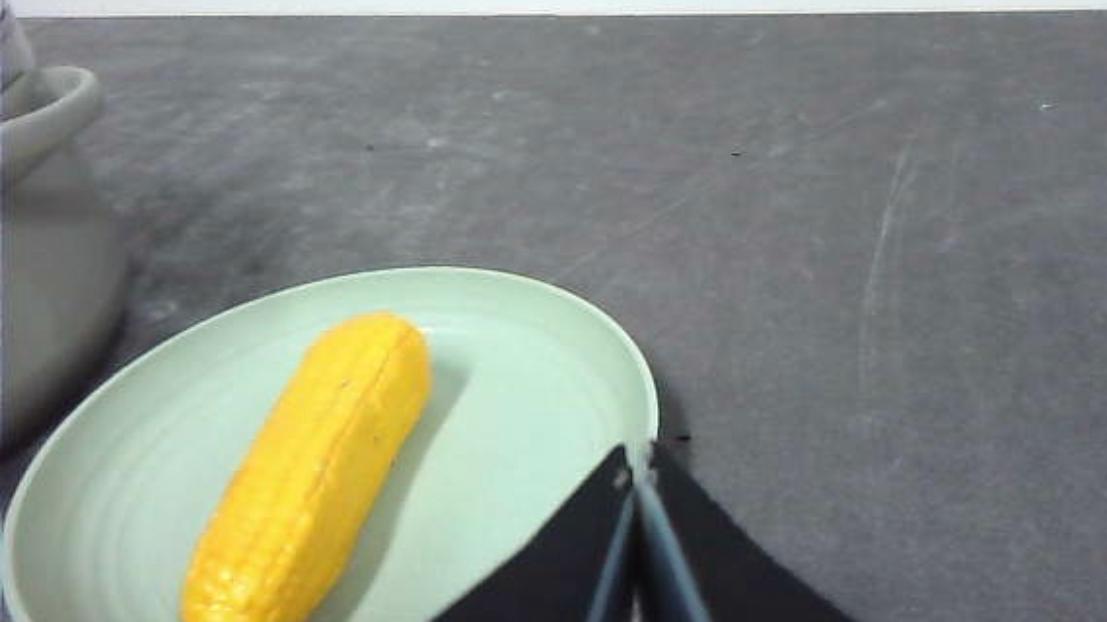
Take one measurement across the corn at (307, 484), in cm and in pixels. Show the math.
Real span ≈ 4.0 cm
Opposite edges: (247, 453), (368, 516)
Span in pixels = sqrt((368 - 247)^2 + (516 - 453)^2) = 136 px
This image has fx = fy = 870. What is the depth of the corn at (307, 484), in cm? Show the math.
Distance = focal length * real span / span in pixels = 870 * 4.0 / 136 = 25.6 cm
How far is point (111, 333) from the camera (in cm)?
35.9
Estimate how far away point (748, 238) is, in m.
0.433
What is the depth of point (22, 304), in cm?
29.8
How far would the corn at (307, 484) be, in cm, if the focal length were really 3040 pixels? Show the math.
Distance = focal length * real span / span in pixels = 3040 * 4.0 / 136 = 89.4 cm
